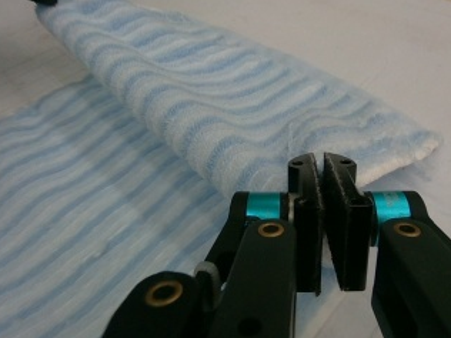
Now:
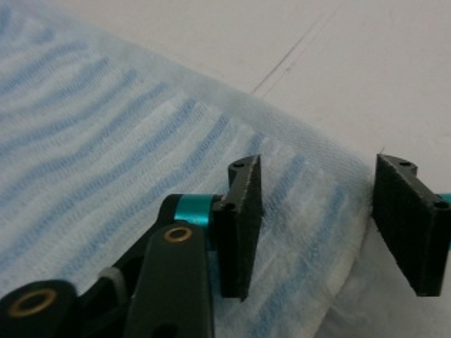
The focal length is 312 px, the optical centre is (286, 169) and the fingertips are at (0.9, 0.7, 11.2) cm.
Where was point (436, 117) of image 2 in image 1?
[443, 149]
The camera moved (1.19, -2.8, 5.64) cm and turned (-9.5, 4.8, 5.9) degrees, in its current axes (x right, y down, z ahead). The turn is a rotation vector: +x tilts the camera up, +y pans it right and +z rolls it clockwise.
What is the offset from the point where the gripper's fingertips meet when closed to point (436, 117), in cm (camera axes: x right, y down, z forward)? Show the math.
Match in image 1: (443, 149)
Lens distortion: small
With the camera's turn undone = (443, 149) rotated by (9.5, -4.8, -5.9) degrees = (410, 83)
Disparity in y = 83 - 117 = -34 px
Pixels from centre = 83 - 169 = -86 px
Depth = (focal length * move down - pixels from centre * move ahead) / disparity = (312 * (-2.8) - (-86) * 5.64) / (-34) = (-873.6 - (-485.04)) / (-34) = -388.56 / (-34) = 11.4 cm
Right of the camera = (x - centre x) * depth / focal length = (436 - 286) * 11.4 / 312 = 5.5 cm
Down from the camera = (y - centre y) * depth / focal length = (117 - 169) * 11.4 / 312 = -1.9 cm
Offset = (right, down, depth) - fingertips = (5.5, -1.9, 11.4) - (0.9, 0.7, 11.2) = (4.6, -2.6, 0.2) cm
Between the fingers? no
